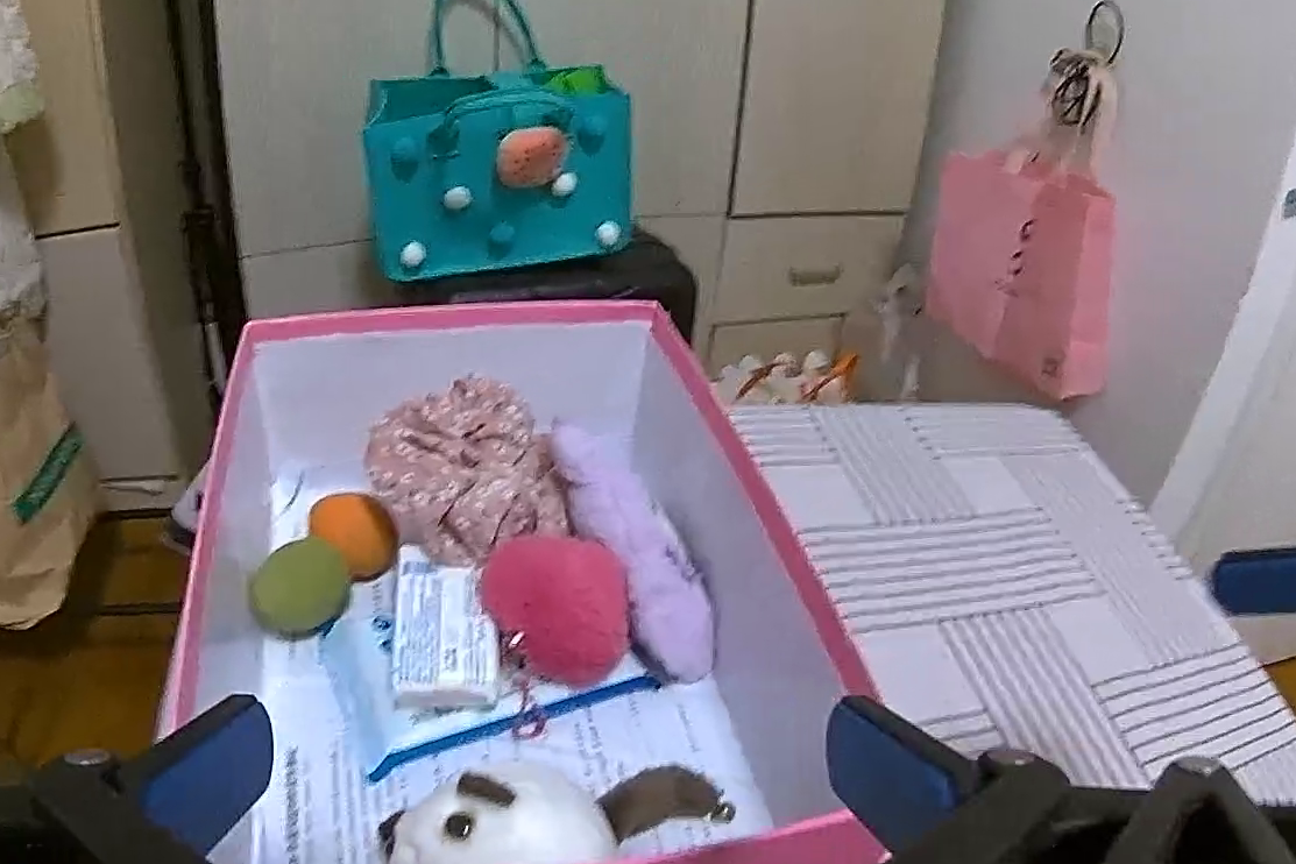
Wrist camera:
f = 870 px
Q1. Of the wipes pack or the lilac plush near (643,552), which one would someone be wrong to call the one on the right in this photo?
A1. the wipes pack

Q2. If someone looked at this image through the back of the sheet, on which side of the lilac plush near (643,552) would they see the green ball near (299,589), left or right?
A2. right

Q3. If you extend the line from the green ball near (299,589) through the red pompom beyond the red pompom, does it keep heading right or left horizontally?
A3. right

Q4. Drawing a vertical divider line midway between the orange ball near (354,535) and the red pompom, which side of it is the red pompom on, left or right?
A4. right

